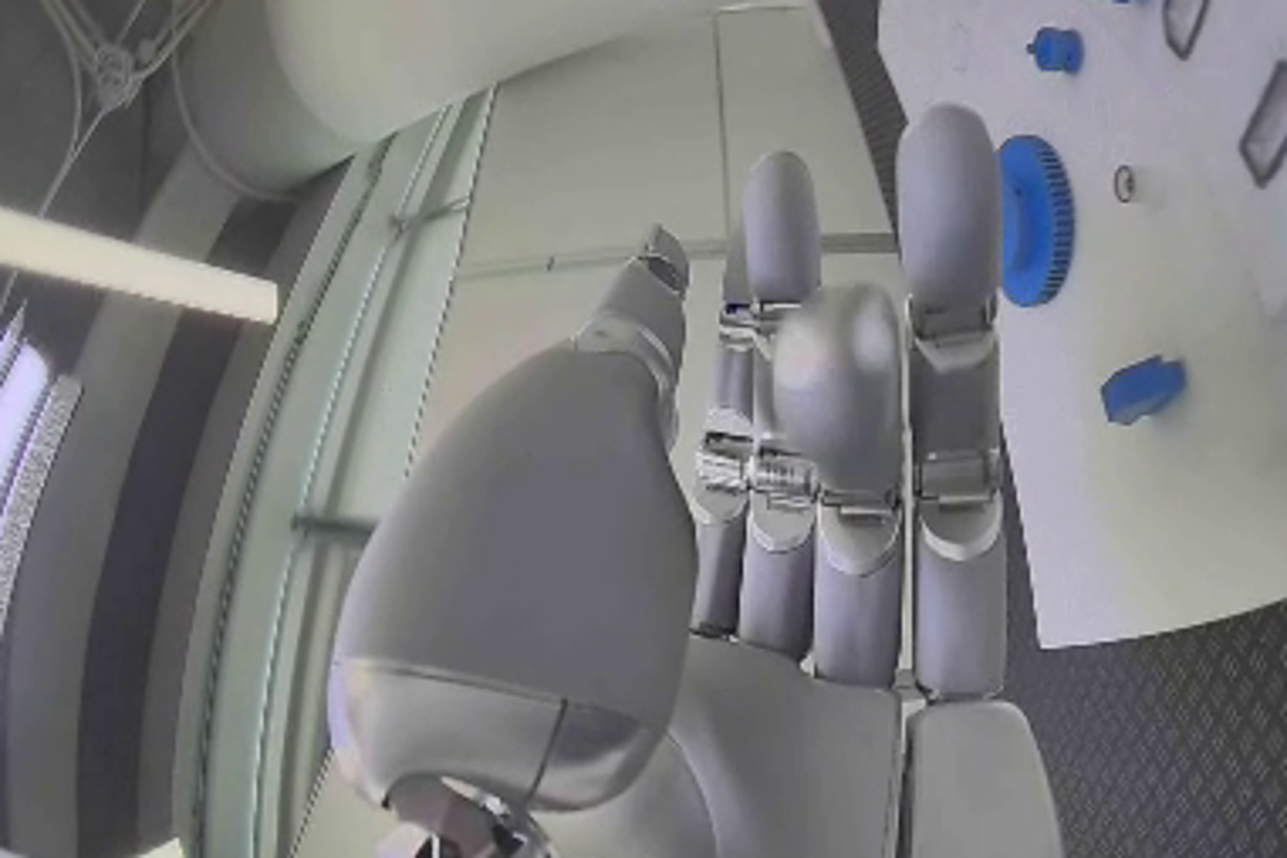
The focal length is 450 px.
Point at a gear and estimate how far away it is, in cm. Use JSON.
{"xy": [1031, 217], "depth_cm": 14.5}
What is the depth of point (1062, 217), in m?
0.13
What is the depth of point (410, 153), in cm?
221.0
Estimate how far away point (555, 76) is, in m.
1.48
